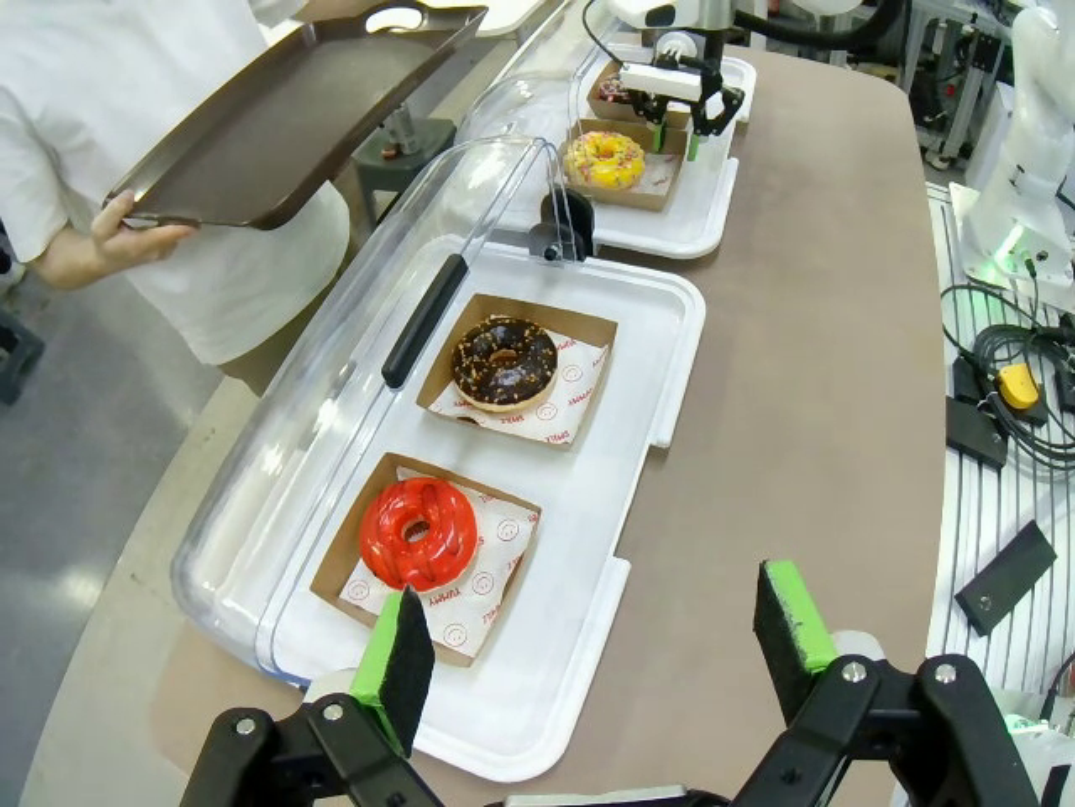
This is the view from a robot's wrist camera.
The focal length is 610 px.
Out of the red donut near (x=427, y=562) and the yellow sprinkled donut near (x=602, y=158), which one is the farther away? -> yellow sprinkled donut
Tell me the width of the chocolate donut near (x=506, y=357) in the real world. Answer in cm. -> 9.0
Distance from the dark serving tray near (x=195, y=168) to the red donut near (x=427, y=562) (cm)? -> 42.1
